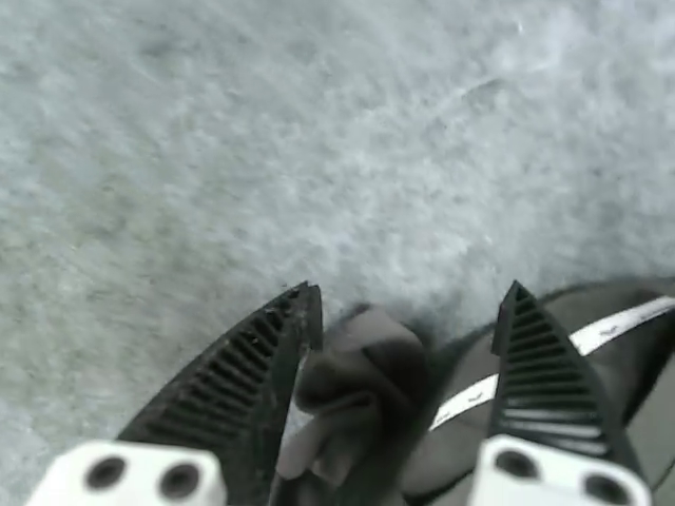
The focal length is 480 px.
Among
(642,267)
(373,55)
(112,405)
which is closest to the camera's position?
(373,55)

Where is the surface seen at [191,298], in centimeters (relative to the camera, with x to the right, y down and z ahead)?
(-4.3, 1.6, 14.6)

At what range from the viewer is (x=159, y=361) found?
0.156 meters

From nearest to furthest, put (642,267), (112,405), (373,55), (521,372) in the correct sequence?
(521,372) → (373,55) → (642,267) → (112,405)

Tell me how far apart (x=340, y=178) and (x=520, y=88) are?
51 mm

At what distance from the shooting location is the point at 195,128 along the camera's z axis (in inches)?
4.91

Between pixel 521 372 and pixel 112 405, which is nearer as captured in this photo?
pixel 521 372

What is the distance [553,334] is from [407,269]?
48mm

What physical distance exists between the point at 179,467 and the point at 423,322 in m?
0.092

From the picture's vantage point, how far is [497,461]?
0.246ft

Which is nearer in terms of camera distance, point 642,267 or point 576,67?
point 576,67

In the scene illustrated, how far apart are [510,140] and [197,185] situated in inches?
3.33

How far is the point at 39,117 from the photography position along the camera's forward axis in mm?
124

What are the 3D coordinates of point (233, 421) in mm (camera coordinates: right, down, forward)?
(-18, 32, 88)

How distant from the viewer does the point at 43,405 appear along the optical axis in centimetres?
16.4

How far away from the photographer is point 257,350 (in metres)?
0.109

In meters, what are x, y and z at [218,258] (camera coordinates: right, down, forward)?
(-0.033, 0.004, 0.141)

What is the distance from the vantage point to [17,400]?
163 mm

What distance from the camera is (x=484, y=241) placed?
0.138 m

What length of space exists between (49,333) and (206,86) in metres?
0.094

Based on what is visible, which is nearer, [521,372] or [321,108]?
[521,372]

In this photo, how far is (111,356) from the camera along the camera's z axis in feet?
0.510

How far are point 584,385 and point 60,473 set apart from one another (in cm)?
9.0
